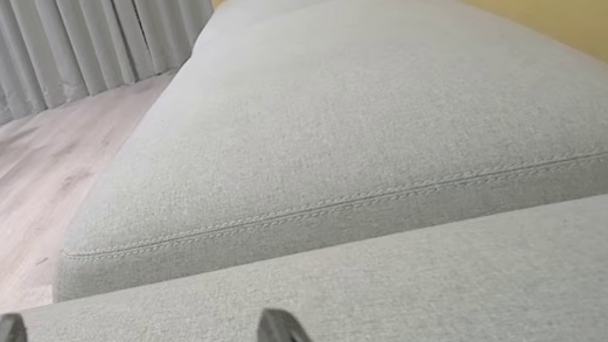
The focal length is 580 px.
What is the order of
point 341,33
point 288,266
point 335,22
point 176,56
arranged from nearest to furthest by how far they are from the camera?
point 288,266
point 341,33
point 335,22
point 176,56

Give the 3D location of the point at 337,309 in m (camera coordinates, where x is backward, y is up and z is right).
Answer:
(-0.267, -0.062, 0.016)

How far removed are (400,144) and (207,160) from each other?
0.18 m

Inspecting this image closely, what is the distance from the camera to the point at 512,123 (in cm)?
52.2

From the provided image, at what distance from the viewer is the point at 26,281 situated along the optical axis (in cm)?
124.5

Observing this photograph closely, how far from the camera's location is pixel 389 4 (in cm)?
116.0

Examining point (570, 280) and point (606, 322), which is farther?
point (570, 280)

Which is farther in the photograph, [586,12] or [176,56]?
[176,56]

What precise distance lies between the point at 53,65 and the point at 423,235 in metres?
3.58

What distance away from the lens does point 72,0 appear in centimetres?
337.2

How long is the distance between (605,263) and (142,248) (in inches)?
13.54

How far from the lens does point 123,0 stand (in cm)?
340.5

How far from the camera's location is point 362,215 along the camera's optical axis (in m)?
0.49

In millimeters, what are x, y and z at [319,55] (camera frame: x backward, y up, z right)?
(-877, 155, 15)

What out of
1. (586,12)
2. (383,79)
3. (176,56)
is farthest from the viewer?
(176,56)

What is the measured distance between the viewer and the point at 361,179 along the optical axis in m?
0.50

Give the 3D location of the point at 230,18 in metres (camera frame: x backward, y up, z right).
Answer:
(-1.850, 0.454, -0.225)

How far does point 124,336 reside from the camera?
26.9 cm

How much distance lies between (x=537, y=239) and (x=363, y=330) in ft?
0.33

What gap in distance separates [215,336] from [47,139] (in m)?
2.71

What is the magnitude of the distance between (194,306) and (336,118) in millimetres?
330

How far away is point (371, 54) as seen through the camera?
0.79 metres

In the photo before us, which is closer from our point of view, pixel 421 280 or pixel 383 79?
pixel 421 280
